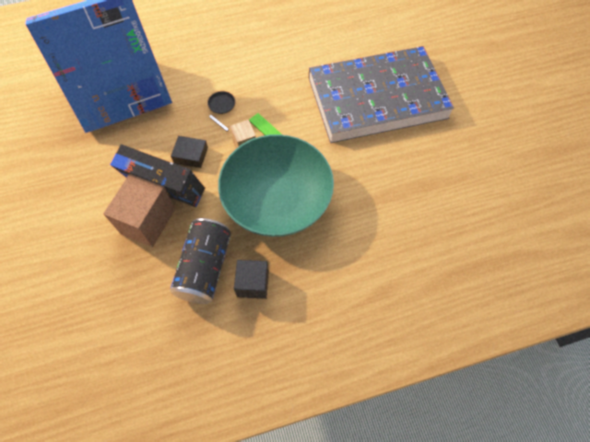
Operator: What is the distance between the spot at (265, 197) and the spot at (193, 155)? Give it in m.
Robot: 0.152
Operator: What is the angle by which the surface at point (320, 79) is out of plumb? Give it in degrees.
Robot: 90
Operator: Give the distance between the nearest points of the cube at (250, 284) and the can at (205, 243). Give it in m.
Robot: 0.024
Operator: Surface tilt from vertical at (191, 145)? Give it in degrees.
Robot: 90
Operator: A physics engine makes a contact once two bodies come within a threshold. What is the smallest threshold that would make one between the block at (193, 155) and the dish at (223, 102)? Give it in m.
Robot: 0.075
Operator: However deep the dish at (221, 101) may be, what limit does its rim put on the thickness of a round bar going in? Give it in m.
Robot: 0.051
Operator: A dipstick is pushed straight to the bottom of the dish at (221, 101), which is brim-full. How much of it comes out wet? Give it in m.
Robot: 0.007
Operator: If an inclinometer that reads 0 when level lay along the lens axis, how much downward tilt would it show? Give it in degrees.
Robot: 65
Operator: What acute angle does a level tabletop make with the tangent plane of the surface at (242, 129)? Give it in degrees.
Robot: 0
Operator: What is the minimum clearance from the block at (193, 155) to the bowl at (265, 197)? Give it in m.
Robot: 0.061
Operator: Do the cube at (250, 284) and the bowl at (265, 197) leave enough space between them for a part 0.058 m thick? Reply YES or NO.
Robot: NO.
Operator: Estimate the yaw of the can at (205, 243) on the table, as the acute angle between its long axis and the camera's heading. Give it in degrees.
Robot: 11
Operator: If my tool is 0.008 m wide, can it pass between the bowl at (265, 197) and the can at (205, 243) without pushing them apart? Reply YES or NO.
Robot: YES.
